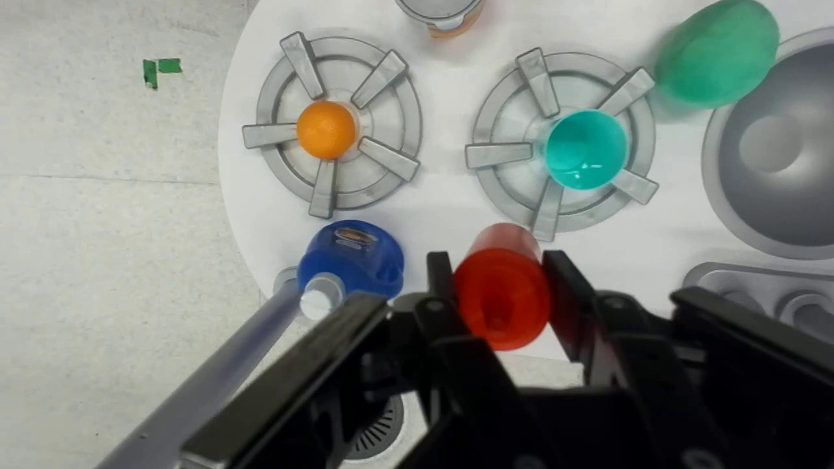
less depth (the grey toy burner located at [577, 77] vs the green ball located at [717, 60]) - the green ball
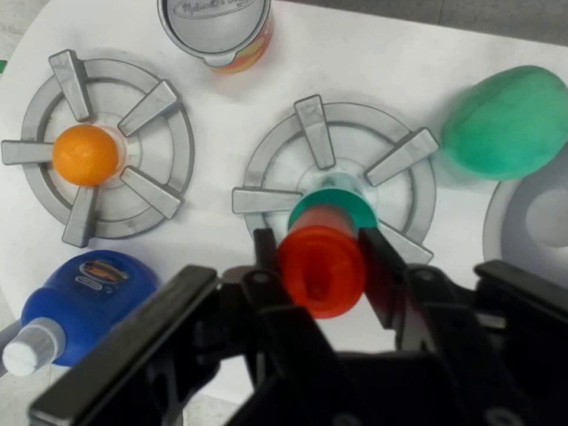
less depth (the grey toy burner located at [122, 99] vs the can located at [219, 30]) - the can
